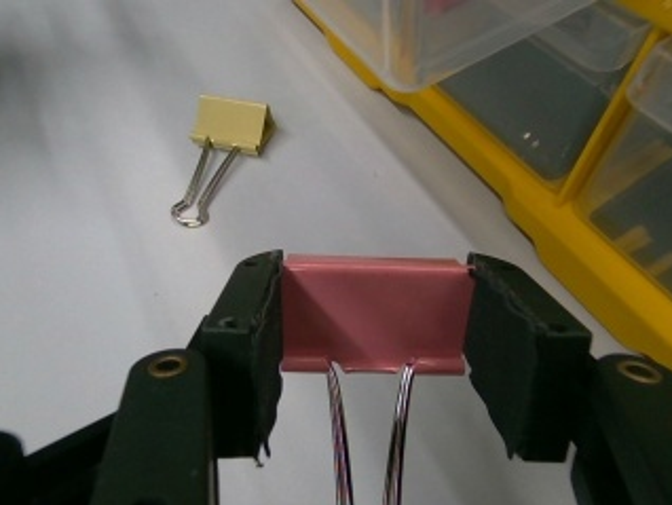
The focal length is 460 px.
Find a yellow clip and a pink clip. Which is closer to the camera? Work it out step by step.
Yellow clip: at (235, 121), depth: about 25.1 cm
Pink clip: at (375, 311), depth: about 8.6 cm
Compare the depths: 8.6 < 25.1
Closer: pink clip
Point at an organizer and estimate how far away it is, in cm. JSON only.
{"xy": [639, 206], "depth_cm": 16.1}
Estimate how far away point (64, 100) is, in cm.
30.1
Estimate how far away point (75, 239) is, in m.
0.242
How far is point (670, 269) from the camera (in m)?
0.163
